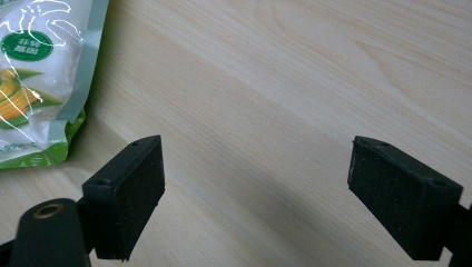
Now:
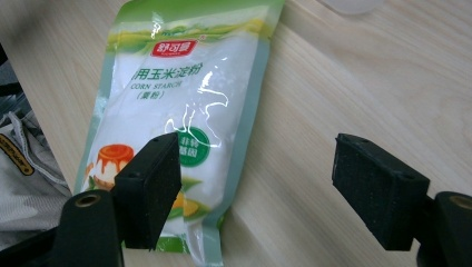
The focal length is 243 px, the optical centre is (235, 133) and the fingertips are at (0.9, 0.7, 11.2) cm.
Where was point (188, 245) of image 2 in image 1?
[32, 135]
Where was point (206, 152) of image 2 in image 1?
[49, 51]
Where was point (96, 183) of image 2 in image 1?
out of view
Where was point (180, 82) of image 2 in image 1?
out of view
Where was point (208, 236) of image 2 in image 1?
[56, 123]
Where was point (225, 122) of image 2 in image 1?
[69, 26]
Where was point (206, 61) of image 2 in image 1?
out of view
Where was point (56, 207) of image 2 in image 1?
out of view
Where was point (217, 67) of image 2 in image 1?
out of view
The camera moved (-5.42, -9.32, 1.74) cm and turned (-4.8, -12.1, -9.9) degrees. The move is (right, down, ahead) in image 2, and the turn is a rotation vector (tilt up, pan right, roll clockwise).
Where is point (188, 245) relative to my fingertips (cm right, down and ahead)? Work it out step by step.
Same point in image 1: (32, 135)
Lens distortion: small
With the camera's turn undone = (32, 135) rotated by (4.8, 12.1, 9.9) degrees = (110, 89)
Disparity in y = 89 - 245 = -156 px
Pixels from centre = 89 - 133 = -44 px
Depth = (focal length × move down - pixels from centre × move ahead) / disparity = (243 × (-9.32) - (-44) × 1.74) / (-156) = (-2264.76 - (-76.56)) / (-156) = -2188.2 / (-156) = 14.0 cm
Right of the camera = (x - centre x) × depth / focal length = (188 - 235) × 14.0 / 243 = -2.7 cm
Down from the camera = (y - centre y) × depth / focal length = (245 - 133) × 14.0 / 243 = 6.5 cm
Offset = (right, down, depth) - fingertips = (-2.7, 6.5, 14.0) - (0.9, 0.7, 11.2) = (-3.6, 5.8, 2.8) cm
Between the fingers? no
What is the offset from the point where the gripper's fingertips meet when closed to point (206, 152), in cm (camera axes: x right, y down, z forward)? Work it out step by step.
Same point in image 1: (49, 51)
Lens distortion: small
With the camera's turn undone = (49, 51) rotated by (4.8, 12.1, 9.9) degrees = (131, 15)
Disparity in y = 15 - 152 = -137 px
Pixels from centre = 15 - 133 = -118 px
Depth = (focal length × move down - pixels from centre × move ahead) / disparity = (243 × (-9.32) - (-118) × 1.74) / (-137) = (-2264.76 - (-205.32)) / (-137) = -2059.44 / (-137) = 15.0 cm
Right of the camera = (x - centre x) × depth / focal length = (206 - 235) × 15.0 / 243 = -1.8 cm
Down from the camera = (y - centre y) × depth / focal length = (152 - 133) × 15.0 / 243 = 1.2 cm
Offset = (right, down, depth) - fingertips = (-1.8, 1.2, 15.0) - (0.9, 0.7, 11.2) = (-2.7, 0.5, 3.8) cm
Between the fingers? no
